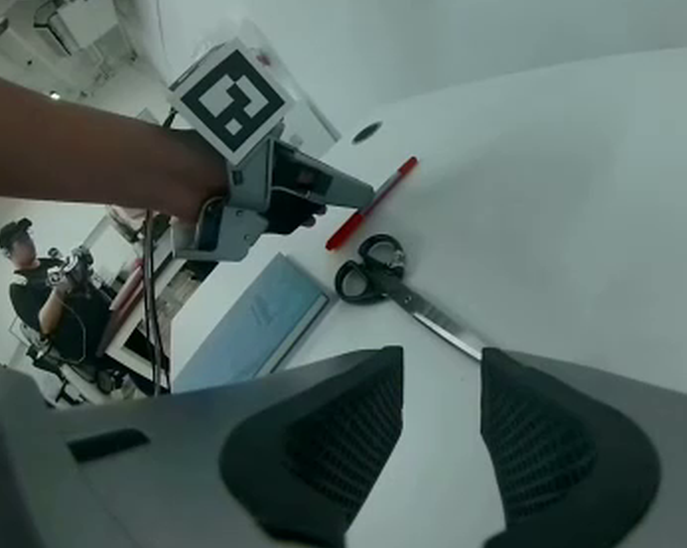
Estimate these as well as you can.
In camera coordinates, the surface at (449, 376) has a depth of 16 cm.
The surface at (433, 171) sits 28 cm from the camera.
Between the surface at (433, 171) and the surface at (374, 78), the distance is 74 cm.
